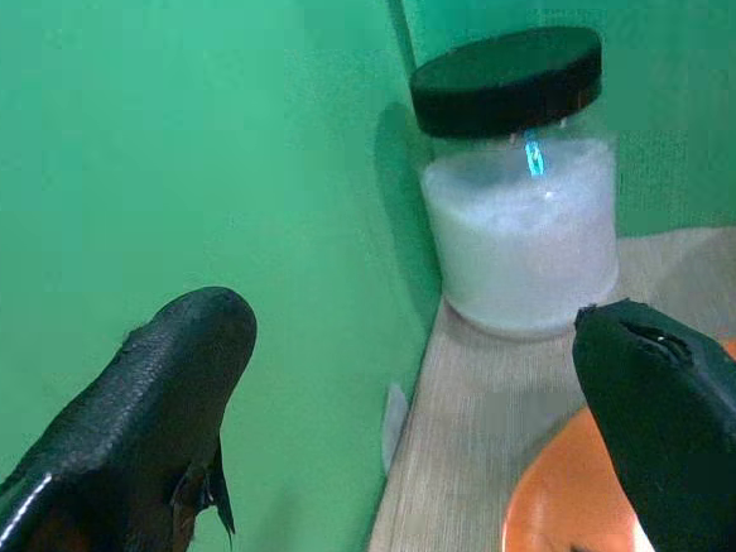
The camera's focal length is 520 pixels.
(1) i need the depth for pixel (x=322, y=291)
Measure in m. Format: JSON
Solution: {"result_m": 0.220}
(2) Which has more distance from the camera: pixel (x=600, y=324) or pixel (x=468, y=302)? Format: JSON
Solution: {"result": "pixel (x=468, y=302)"}
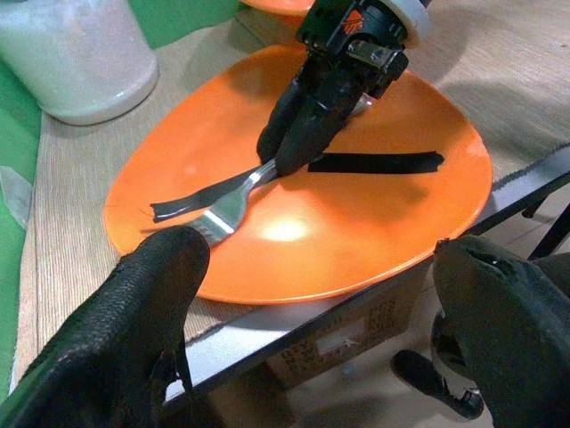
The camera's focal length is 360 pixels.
(3) i need the depth for pixel (x=374, y=217)
Measure in m. Format: JSON
Solution: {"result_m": 0.205}
(4) Which has more distance from the camera: pixel (x=402, y=17) or pixel (x=207, y=218)? Format: JSON
Solution: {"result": "pixel (x=207, y=218)"}
